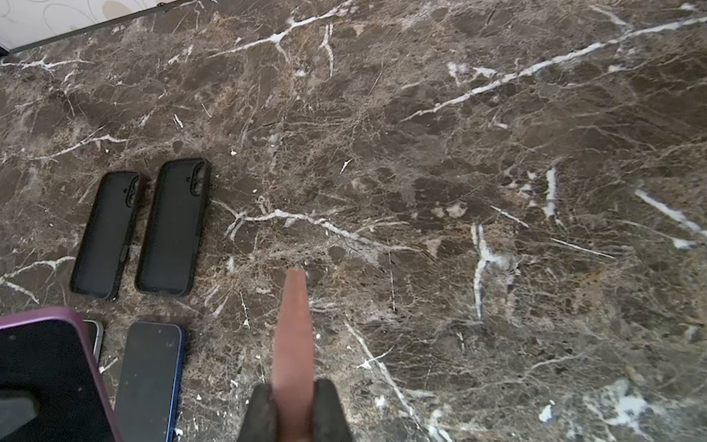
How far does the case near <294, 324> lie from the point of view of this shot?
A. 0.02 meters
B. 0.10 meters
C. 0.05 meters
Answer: B.
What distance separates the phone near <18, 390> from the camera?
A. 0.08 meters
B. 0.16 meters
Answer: B.
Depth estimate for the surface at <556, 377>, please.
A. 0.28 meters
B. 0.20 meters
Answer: A.
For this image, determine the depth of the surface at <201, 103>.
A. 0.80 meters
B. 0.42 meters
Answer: B.
